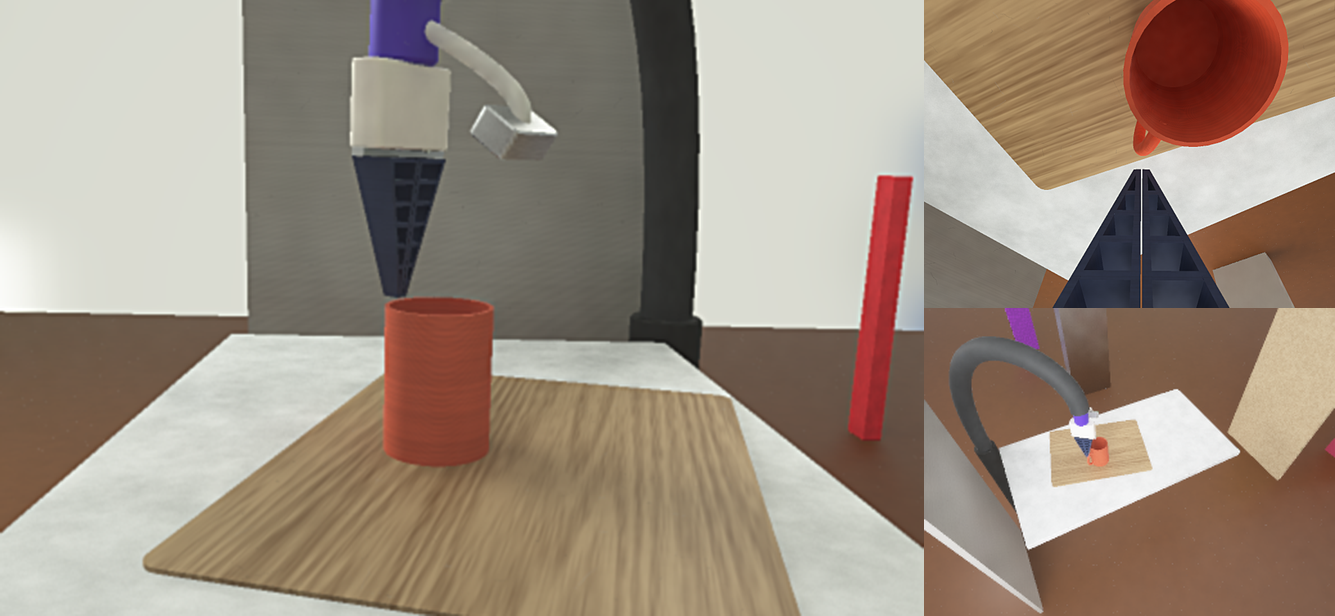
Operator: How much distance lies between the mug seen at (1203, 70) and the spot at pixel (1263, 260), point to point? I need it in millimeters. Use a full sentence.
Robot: Measured in 3D, the distance from the mug seen at (1203, 70) to the spot at pixel (1263, 260) is 1929 millimeters.
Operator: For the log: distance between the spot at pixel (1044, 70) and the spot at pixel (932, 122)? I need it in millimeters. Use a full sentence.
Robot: A string stretched from the spot at pixel (1044, 70) to the spot at pixel (932, 122) would measure 148 millimeters.
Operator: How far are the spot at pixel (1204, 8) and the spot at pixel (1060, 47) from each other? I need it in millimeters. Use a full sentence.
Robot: The distance of the spot at pixel (1204, 8) from the spot at pixel (1060, 47) is about 124 millimeters.
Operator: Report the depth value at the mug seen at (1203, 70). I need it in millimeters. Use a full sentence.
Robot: From the lens, the mug seen at (1203, 70) is about 199 millimeters away.
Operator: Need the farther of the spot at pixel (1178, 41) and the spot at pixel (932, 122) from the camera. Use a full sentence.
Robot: Measured from the camera, the farther of the spot at pixel (1178, 41) and the spot at pixel (932, 122) is the spot at pixel (932, 122).
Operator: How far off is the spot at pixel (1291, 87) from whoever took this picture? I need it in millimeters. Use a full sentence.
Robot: The estimated depth of the spot at pixel (1291, 87) from the camera is 206 millimeters.
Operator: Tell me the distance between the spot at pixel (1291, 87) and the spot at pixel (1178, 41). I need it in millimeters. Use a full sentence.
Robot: The distance separating the spot at pixel (1291, 87) and the spot at pixel (1178, 41) is roughly 119 millimeters.
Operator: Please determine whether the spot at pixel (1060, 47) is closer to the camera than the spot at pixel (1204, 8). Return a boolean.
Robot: False
